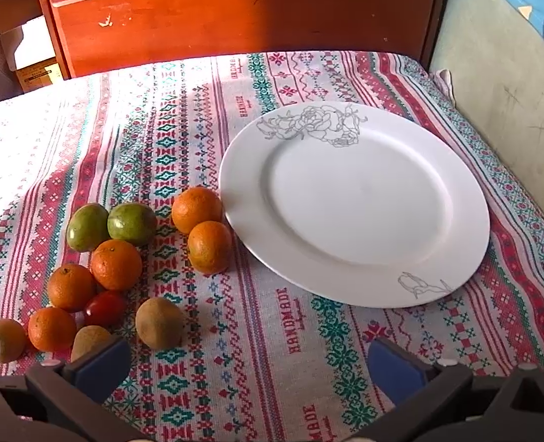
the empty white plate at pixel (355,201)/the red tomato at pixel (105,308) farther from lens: the empty white plate
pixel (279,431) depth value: 0.169 m
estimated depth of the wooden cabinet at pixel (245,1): 0.348 m
